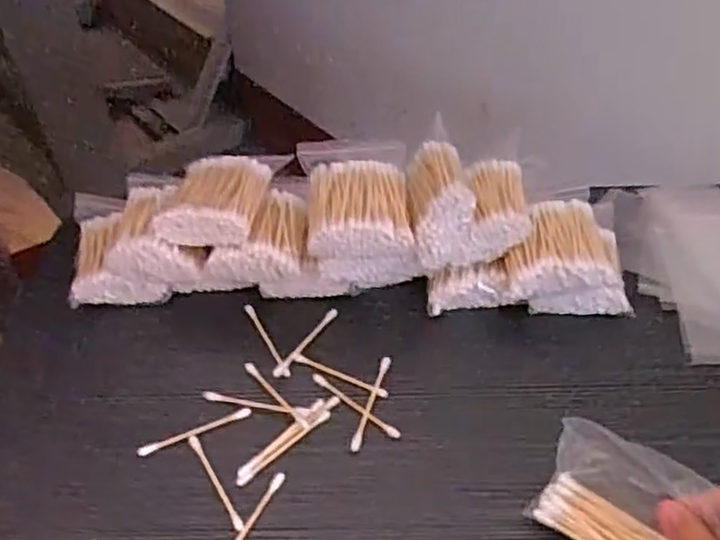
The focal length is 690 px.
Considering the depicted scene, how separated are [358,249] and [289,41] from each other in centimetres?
86.7

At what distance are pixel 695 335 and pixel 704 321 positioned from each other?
1.3 centimetres

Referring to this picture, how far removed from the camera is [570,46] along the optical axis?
76.0 cm

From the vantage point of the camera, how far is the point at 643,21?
2.345 feet

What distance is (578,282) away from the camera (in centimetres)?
44.6

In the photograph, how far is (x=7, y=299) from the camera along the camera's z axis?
623mm

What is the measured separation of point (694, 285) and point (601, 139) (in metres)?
0.299

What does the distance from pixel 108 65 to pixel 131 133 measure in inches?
5.43

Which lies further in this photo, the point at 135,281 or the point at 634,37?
the point at 634,37

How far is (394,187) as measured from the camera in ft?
1.517

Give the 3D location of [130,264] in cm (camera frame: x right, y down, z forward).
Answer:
(-15.7, -0.4, 47.0)

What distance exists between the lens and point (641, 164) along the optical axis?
720mm

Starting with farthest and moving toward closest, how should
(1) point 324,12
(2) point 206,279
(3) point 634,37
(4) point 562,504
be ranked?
(1) point 324,12 > (3) point 634,37 > (2) point 206,279 > (4) point 562,504

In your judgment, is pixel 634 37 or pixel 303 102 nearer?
pixel 634 37

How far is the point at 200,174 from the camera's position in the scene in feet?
1.612

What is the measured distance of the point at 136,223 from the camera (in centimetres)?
47.9

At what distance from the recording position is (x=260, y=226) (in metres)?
0.468

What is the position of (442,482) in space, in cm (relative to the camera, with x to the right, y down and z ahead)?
(5.9, 15.2, 49.5)

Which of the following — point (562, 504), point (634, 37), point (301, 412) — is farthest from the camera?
point (634, 37)

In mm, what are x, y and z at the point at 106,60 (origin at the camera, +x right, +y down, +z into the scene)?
(-500, -413, 1360)

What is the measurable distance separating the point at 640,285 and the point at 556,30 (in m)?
0.400

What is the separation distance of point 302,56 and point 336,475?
2.909 ft

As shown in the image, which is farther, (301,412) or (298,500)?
(298,500)
